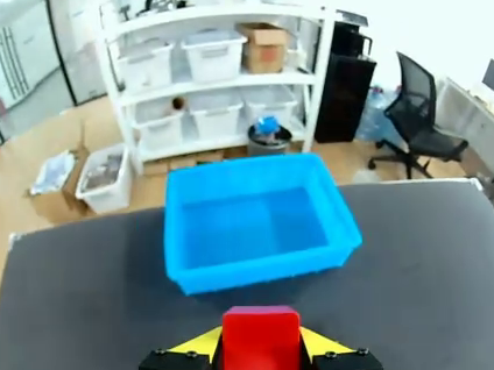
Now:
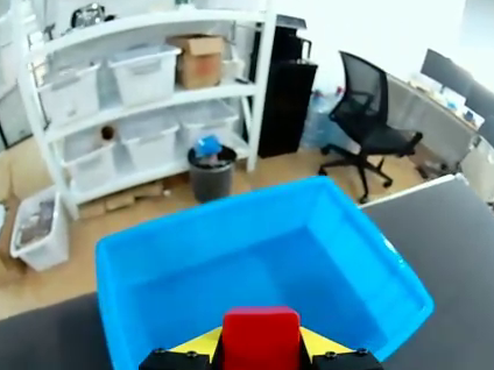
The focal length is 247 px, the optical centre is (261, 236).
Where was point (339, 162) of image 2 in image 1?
[390, 157]
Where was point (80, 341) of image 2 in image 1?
[143, 232]
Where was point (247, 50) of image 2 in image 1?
[311, 42]
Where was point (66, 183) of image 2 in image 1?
[135, 142]
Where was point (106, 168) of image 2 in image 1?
[173, 133]
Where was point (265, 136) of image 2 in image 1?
[321, 123]
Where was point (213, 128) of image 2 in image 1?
[274, 110]
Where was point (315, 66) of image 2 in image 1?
[373, 63]
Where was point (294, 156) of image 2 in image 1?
[348, 145]
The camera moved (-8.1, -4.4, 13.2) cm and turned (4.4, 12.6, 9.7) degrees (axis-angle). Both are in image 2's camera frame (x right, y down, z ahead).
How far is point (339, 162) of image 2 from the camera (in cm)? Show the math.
Match in image 1: (390, 157)
Lens distortion: too large to triangulate
Estimated depth ≈ 159.4 cm
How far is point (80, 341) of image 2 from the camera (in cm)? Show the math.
Match in image 1: (143, 232)
Lens distortion: too large to triangulate
Estimated depth ≈ 17.0 cm
